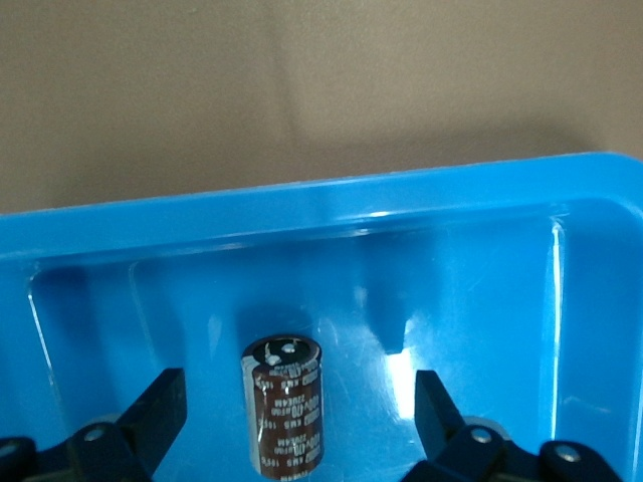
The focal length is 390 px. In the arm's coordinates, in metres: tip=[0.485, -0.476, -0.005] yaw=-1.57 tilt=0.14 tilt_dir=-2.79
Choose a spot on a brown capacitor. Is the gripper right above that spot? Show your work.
Brown capacitor: at (285, 403)
Going straight down, the gripper lands at: (300, 392)
Error right in the image ≈ -0.004 m
Error up in the image ≈ 0.014 m, after correcting for the viewing angle (in raw pixels, the point is below the landing spot)
Image right, in the arm's axes = (cos(yaw), sin(yaw)) = (cos(-1.57), sin(-1.57)) = (0.001, -1.000)
Image up, in the arm's axes = (-sin(yaw), cos(yaw)) = (1.000, 0.001)
Move = error right · image right + error up · image up = -0.004 · (0.001, -1.000) + 0.014 · (1.000, 0.001) = (0.014, 0.004) m
New position = tip + move = (0.485, -0.476) + (0.014, 0.004) = (0.499, -0.472) m
Distance to move = √(0.014² + 0.004²) = 0.015 m
Lined up (within 0.02 m)? 0.015 < 0.02, so yes
